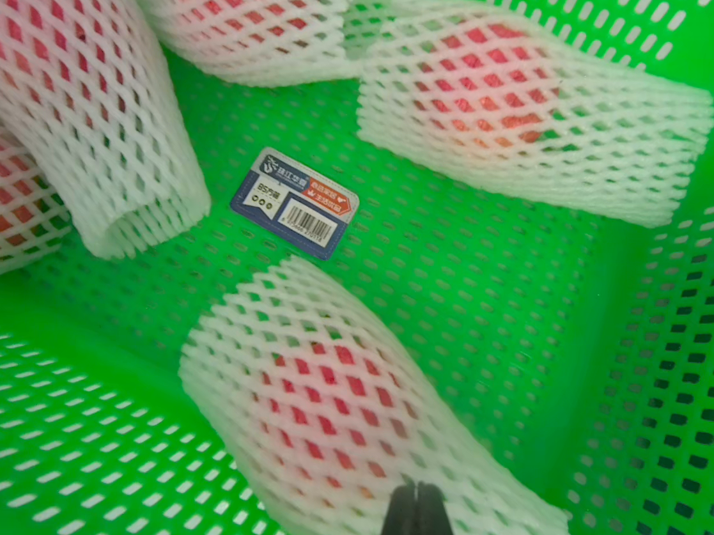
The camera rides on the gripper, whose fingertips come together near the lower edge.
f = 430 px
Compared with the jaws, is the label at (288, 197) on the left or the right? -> left
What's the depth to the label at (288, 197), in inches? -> 8.1in
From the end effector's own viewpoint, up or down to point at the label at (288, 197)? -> up
